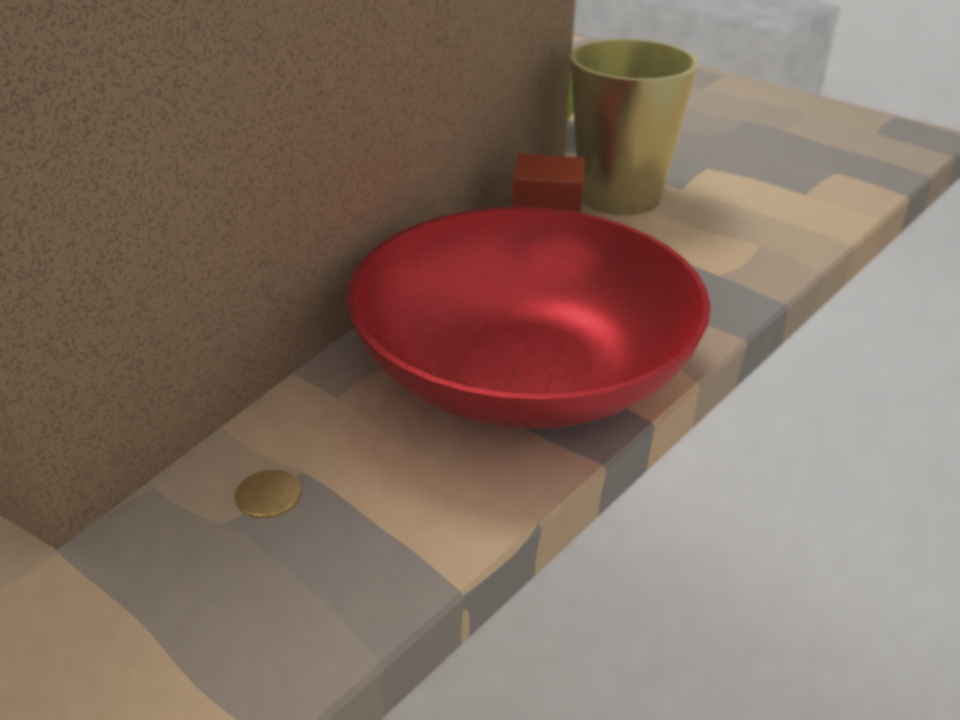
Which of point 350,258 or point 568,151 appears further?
point 568,151

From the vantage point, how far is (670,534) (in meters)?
1.51

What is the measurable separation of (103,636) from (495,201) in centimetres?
33.3

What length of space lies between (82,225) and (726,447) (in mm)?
1494

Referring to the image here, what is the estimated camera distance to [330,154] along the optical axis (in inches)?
16.41

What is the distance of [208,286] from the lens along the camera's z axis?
1.240 ft

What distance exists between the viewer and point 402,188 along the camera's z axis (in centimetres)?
47.4

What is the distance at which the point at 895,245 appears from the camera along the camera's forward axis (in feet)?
7.52

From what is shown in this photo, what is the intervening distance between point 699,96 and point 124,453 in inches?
21.36

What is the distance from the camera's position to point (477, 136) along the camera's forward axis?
1.707ft

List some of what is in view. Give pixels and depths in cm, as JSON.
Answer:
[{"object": "cup", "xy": [628, 119], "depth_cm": 53.5}, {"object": "bowl", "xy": [528, 314], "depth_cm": 48.0}]

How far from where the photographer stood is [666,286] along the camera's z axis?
45.5cm

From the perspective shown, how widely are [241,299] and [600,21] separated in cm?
217.5

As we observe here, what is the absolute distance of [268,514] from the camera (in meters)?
0.37

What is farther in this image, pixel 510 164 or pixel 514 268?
pixel 510 164

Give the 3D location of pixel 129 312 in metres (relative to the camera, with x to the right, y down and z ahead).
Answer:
(-0.127, -0.017, 0.347)

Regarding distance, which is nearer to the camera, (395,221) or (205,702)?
(205,702)

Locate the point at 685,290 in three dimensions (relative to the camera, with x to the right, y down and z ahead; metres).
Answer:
(0.095, -0.032, 0.442)
